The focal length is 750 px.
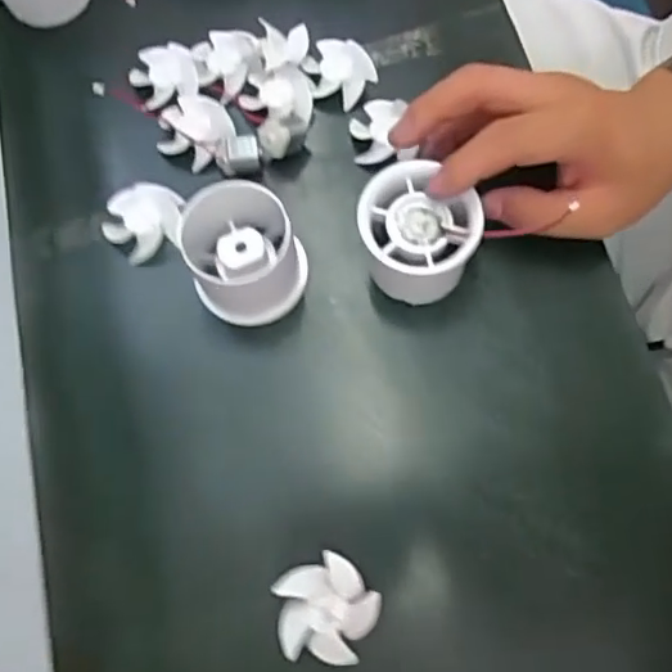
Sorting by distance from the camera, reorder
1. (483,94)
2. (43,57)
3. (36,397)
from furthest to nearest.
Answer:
1. (43,57)
2. (36,397)
3. (483,94)

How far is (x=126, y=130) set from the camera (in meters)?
0.420

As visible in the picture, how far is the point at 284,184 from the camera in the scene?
0.411 m

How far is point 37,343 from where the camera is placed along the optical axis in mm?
392

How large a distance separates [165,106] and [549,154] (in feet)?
0.702

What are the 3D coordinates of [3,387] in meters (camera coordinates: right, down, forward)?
(-0.168, 0.025, 0.398)

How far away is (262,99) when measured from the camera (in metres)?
0.411

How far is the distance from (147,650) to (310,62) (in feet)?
1.028

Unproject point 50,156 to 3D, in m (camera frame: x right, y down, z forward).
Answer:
(-0.158, -0.101, 0.422)

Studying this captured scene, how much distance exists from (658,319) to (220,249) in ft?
0.952

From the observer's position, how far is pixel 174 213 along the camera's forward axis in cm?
39.3

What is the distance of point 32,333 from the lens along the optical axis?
39.5cm

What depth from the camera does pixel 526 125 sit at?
0.328 metres

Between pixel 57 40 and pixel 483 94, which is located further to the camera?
pixel 57 40

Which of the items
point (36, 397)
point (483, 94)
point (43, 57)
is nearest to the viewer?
point (483, 94)

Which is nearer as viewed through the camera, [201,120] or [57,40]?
[201,120]

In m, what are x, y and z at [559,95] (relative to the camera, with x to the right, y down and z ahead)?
(0.105, -0.113, 0.337)

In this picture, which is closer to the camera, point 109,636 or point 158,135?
point 109,636

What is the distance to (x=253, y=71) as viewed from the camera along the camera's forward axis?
1.371 ft

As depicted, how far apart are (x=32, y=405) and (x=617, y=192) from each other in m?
0.305

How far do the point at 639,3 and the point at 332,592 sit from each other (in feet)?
4.357

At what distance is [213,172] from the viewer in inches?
16.25

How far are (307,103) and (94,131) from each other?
12.1 centimetres
